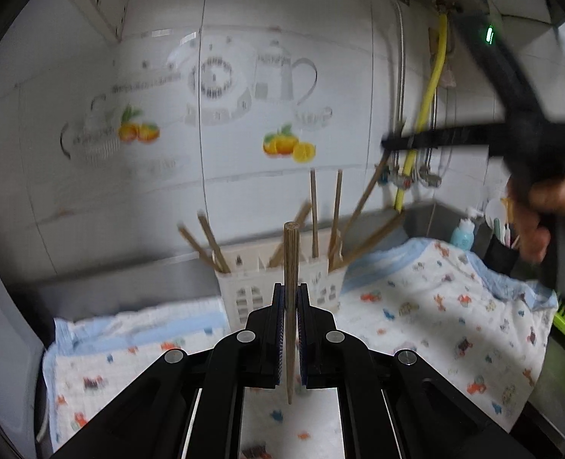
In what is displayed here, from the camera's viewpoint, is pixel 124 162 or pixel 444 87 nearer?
pixel 124 162

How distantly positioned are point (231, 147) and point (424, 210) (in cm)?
56.5

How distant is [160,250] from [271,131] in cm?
27.3

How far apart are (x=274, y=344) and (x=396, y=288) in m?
0.452

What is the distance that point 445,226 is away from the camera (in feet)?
1.920

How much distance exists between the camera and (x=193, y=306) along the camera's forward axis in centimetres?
38.0

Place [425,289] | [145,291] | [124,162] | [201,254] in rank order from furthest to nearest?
1. [425,289]
2. [145,291]
3. [124,162]
4. [201,254]

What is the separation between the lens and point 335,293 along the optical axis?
1.211ft

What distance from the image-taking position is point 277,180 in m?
0.402

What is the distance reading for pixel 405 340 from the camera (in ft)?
1.077

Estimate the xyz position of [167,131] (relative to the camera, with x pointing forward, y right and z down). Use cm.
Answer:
(29.1, -16.9, -14.3)

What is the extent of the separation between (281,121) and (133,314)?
418 millimetres

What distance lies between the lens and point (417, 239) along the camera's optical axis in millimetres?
578

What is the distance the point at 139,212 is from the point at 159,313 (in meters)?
0.175

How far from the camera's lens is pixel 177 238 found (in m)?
0.369

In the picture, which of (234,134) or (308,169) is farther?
(308,169)

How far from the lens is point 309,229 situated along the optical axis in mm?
465

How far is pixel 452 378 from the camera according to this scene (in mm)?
239

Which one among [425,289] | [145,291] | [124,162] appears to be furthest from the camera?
[425,289]

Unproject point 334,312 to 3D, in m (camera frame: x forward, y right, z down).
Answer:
(0.395, 0.092, 0.149)

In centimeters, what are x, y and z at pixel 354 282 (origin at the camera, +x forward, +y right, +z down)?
(47.3, 15.3, 11.3)

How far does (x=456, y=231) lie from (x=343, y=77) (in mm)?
482
